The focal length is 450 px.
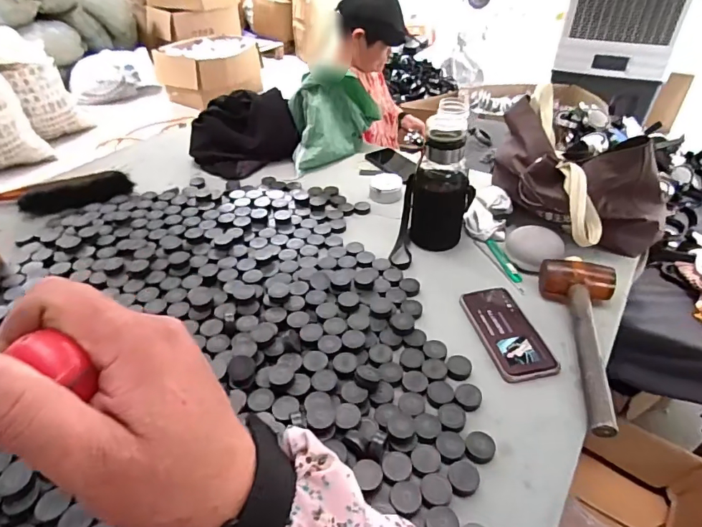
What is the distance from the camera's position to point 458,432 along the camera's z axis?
526 millimetres

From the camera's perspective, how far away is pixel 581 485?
107.7cm

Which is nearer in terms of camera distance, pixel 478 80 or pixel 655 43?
pixel 655 43

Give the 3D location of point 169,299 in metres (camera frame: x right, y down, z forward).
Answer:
(-0.278, 0.055, 0.687)

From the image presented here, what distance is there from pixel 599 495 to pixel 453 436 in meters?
0.80

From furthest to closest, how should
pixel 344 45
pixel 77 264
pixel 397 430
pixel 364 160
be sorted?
pixel 344 45
pixel 364 160
pixel 77 264
pixel 397 430

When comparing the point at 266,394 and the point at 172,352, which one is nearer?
the point at 172,352

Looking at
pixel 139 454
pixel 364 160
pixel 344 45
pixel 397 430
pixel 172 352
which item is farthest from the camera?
pixel 344 45

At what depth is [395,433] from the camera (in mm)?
511

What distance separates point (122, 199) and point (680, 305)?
1.16 meters

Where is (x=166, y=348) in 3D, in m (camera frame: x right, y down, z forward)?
(-0.076, 0.035, 0.185)

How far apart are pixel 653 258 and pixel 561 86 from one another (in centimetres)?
155.9

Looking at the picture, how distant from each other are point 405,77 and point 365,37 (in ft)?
3.51

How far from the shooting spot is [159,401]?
17.2 cm

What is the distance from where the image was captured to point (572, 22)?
2172mm

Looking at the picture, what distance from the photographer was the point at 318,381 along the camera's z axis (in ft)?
1.86

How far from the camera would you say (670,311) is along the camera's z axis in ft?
2.99

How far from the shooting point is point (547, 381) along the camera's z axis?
1.921ft

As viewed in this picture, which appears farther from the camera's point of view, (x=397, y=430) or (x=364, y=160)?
(x=364, y=160)

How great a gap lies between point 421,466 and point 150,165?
3.040ft

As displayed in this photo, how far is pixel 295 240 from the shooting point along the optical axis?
81.6 centimetres

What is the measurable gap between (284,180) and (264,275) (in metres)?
0.32

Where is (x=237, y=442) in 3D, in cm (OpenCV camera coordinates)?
(-5.1, 8.1, 20.3)
